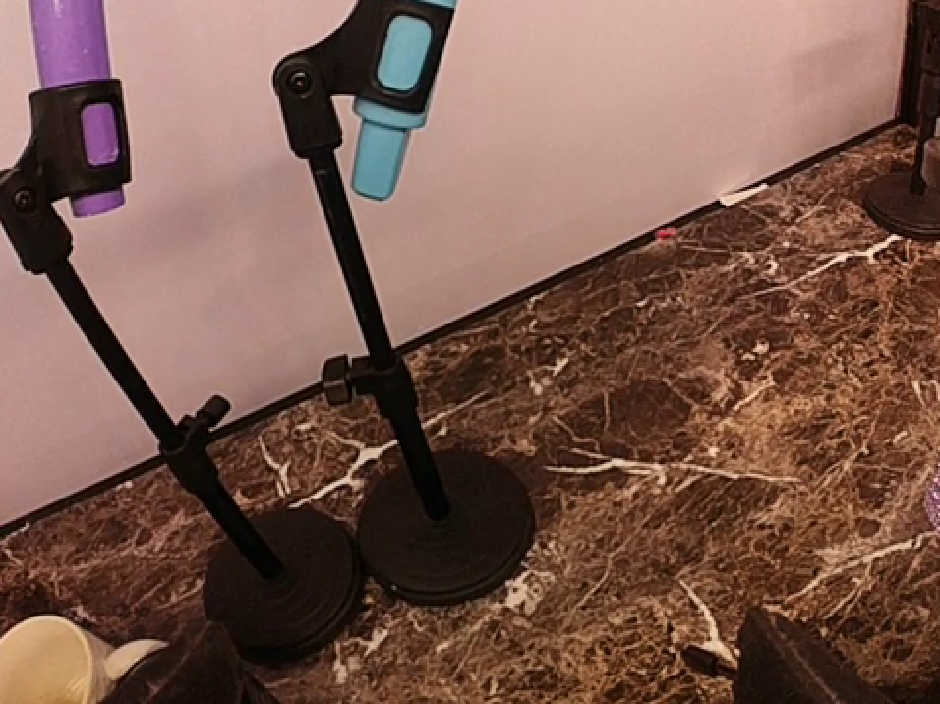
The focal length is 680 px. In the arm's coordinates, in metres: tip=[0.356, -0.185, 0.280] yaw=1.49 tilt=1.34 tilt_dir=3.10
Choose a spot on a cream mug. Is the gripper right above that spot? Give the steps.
Cream mug: pixel (48, 671)
Going straight down, the gripper lands: below the picture
Offset right in the picture ≈ -0.303 m
Offset up in the picture ≈ 0.072 m
Picture right, in the arm's axes = (cos(yaw), sin(yaw)) = (cos(1.49), sin(1.49)) = (0.081, 0.997)
Picture up, in the arm's axes = (-sin(yaw), cos(yaw)) = (-0.997, 0.081)
Move = offset right × picture right + offset up × picture up = -0.303 × (0.081, 0.997) + 0.072 × (-0.997, 0.081) = (-0.096, -0.296) m
New position = tip + move = (0.356, -0.185) + (-0.096, -0.296) = (0.260, -0.481) m
Distance to move = √((-0.096)² + (-0.296)²) = 0.311 m
Lined up (within 0.02 m)? 0.311 ≥ 0.02, so no
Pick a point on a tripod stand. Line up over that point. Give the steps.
Tripod stand: pixel (284, 573)
Going straight down, the gripper lands: below the picture
Offset right in the picture ≈ -0.170 m
Offset up in the picture ≈ 0.168 m
Picture right, in the arm's axes = (cos(yaw), sin(yaw)) = (cos(1.49), sin(1.49)) = (0.081, 0.997)
Picture up, in the arm's axes = (-sin(yaw), cos(yaw)) = (-0.997, 0.081)
Move = offset right × picture right + offset up × picture up = -0.170 × (0.081, 0.997) + 0.168 × (-0.997, 0.081) = (-0.181, -0.156) m
New position = tip + move = (0.356, -0.185) + (-0.181, -0.156) = (0.175, -0.341) m
Distance to move = √((-0.181)² + (-0.156)²) = 0.239 m
Lined up before the move (within 0.02 m)? 0.239 ≥ 0.02, so no
